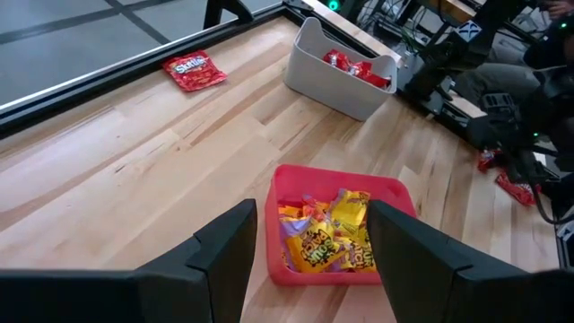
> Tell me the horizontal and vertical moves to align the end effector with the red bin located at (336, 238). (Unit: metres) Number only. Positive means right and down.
+0.045, +0.142
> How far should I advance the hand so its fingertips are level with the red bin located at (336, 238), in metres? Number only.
0.193
